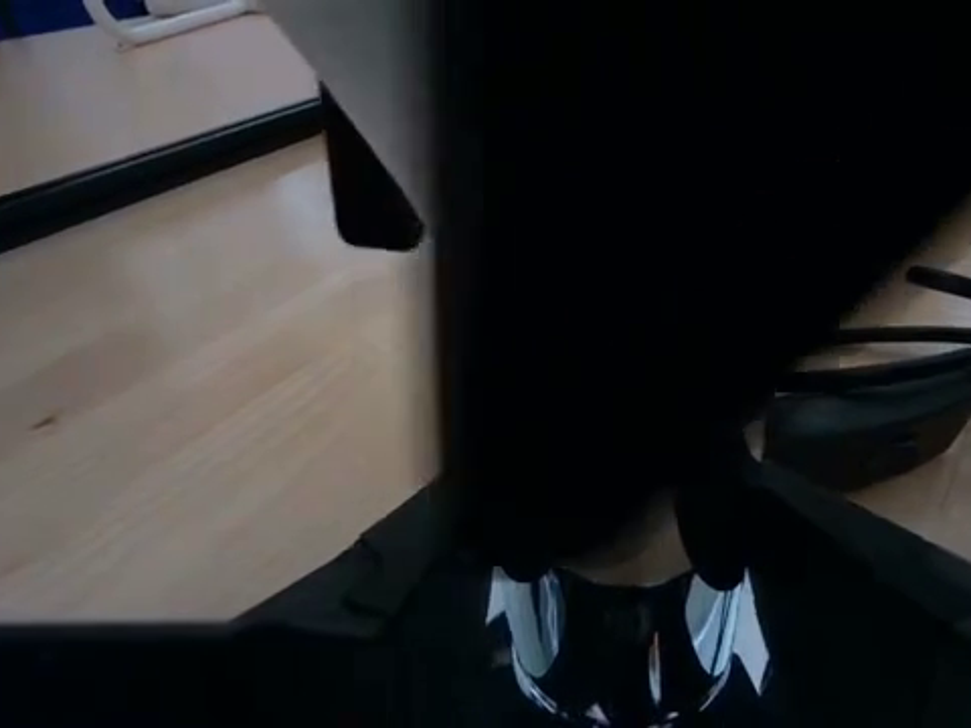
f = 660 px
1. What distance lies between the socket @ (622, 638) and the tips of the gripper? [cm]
2.4
